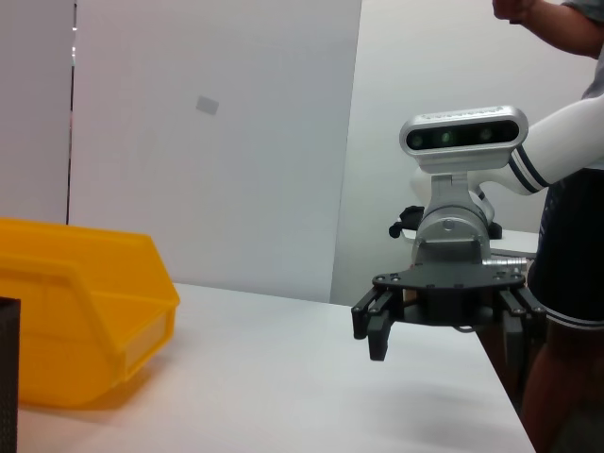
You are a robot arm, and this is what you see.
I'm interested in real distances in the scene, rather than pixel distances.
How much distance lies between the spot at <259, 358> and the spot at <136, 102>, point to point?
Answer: Approximately 44.9 centimeters.
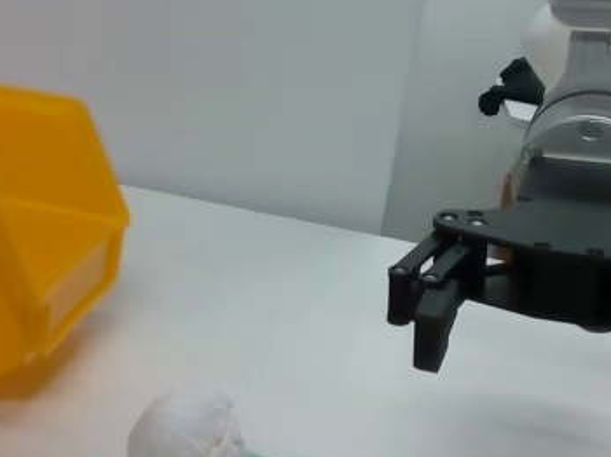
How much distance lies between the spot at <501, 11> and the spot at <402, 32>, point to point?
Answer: Approximately 200.4 centimeters.
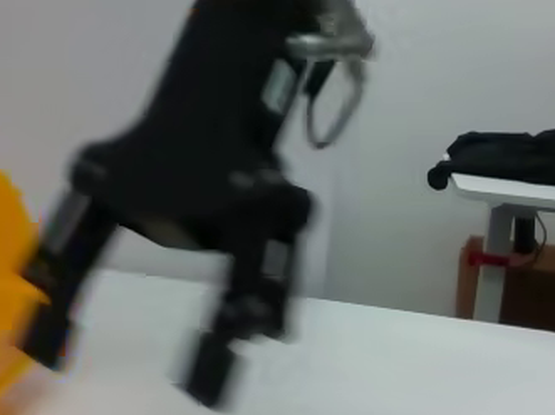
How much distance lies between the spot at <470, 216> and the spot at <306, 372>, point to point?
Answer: Approximately 224.3 centimeters.
